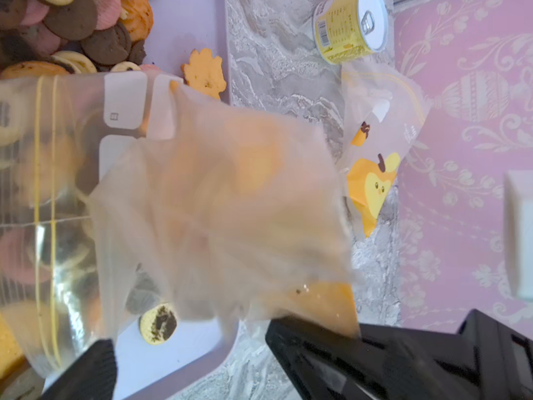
Can you tell me the distance from the gripper's fingers to the yellow can at pixel x=349, y=16?
About 367 mm

Which way is the ziploc bag at pixel x=385, y=102, left or right of the gripper jaws?
Right

What's the approach distance from the fingertips to the ziploc bag at pixel x=385, y=102?
About 342 mm

